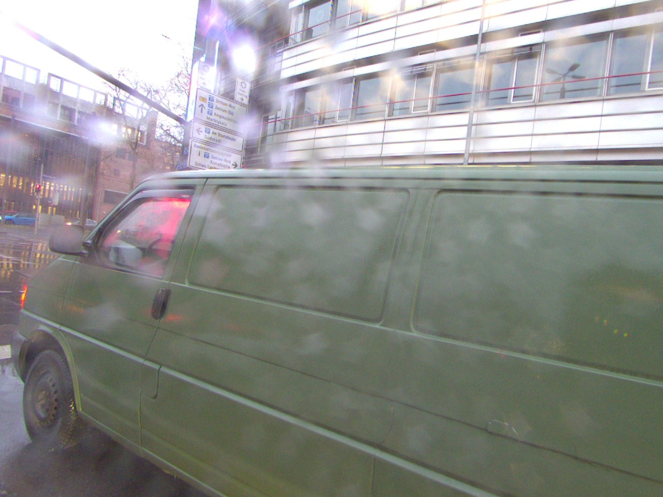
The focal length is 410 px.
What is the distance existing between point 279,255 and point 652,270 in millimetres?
1271

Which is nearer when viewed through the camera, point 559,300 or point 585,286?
point 559,300

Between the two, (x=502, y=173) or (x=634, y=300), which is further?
(x=502, y=173)

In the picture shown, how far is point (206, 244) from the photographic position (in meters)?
2.10

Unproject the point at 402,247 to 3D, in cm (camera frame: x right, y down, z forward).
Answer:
(25, 0, 140)

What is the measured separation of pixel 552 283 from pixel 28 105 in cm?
7504

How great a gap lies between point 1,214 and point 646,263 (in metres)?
54.5

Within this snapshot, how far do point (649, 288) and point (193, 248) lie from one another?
73.8 inches

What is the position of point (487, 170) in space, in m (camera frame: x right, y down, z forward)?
(0.58, -0.28, 1.51)

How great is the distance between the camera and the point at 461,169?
155 cm

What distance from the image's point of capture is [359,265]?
148cm

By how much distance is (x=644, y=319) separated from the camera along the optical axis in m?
1.11

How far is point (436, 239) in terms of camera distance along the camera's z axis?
148cm

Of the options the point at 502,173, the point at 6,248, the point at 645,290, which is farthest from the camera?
the point at 6,248

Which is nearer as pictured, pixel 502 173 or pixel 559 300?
pixel 559 300

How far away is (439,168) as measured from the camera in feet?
5.34

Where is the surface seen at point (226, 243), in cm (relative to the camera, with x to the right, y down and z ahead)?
(-52, -2, 207)

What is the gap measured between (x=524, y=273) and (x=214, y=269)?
1.43m

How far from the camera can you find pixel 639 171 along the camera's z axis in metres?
1.26

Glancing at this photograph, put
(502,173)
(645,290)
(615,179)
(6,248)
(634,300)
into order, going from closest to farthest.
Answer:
(634,300) → (645,290) → (615,179) → (502,173) → (6,248)

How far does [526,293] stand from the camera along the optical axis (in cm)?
123

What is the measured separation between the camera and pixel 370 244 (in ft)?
4.87

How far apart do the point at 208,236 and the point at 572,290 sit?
1.66 metres
